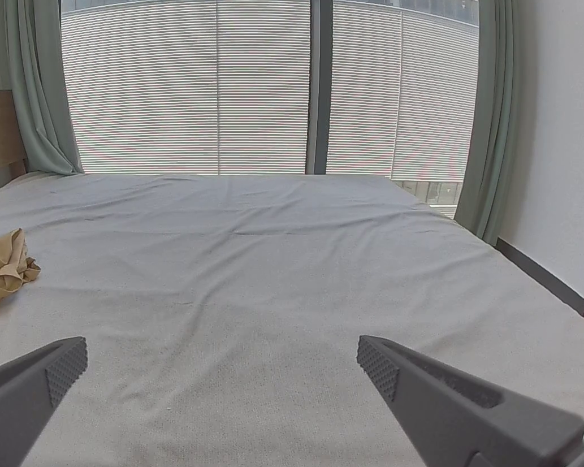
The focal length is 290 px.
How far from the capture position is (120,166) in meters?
1.363

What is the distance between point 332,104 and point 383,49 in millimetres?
409

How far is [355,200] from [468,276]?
53.8 centimetres

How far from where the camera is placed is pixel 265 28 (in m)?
1.274

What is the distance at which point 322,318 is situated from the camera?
526 millimetres

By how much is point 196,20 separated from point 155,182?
858mm

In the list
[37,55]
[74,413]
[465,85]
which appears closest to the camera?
[74,413]

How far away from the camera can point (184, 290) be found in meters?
0.548

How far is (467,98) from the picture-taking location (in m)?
1.508

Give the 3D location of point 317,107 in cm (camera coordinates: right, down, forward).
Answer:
(14.3, -61.3, 137.9)

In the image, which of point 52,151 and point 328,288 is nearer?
point 328,288

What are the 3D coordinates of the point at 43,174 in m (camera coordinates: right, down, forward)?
(-1.240, -0.268, 1.117)

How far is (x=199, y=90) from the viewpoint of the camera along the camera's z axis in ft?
4.332

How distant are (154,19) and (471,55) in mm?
1762

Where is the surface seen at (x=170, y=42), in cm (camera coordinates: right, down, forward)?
(-57.4, -95.6, 118.4)

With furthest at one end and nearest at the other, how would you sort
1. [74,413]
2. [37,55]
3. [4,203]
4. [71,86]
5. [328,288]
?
[71,86] → [37,55] → [4,203] → [328,288] → [74,413]

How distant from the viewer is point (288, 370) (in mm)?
415

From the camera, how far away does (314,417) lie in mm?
350

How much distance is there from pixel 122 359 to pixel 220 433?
189mm

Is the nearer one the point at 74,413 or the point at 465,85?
the point at 74,413

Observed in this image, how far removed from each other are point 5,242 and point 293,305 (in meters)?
0.640

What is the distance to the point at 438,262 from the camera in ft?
2.436

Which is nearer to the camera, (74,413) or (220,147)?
(74,413)
